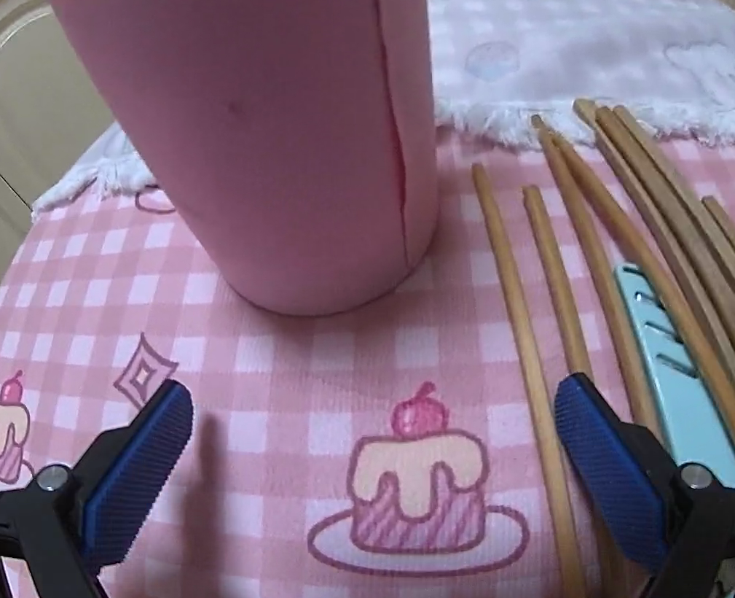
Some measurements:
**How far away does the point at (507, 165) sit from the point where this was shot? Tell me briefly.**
Its depth is about 153 mm.

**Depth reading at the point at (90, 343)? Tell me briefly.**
About 143 mm from the camera.

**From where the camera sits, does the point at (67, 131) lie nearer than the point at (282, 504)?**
No.

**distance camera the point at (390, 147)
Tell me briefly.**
Approximately 92 mm.

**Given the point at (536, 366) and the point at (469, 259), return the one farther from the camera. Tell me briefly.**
It would be the point at (469, 259).

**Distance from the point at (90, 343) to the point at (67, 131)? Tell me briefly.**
approx 979 mm

